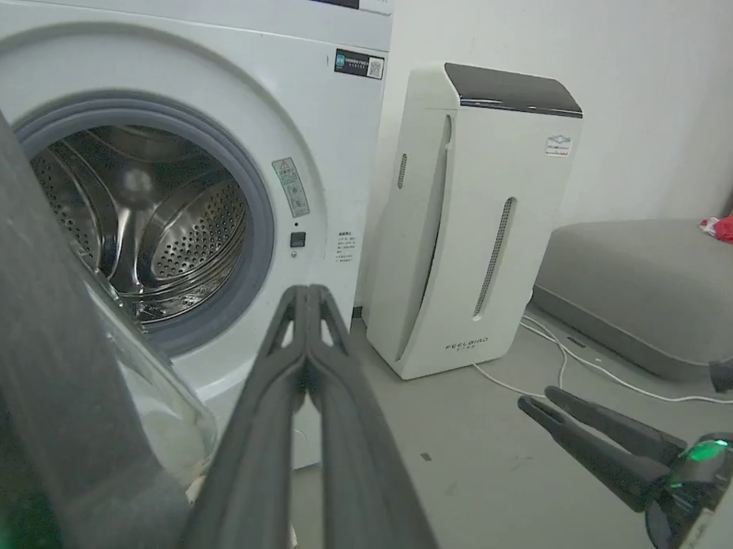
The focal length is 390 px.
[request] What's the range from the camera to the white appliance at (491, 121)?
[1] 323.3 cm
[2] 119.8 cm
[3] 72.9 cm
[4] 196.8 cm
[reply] 3
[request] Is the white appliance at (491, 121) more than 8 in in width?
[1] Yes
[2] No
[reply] 1
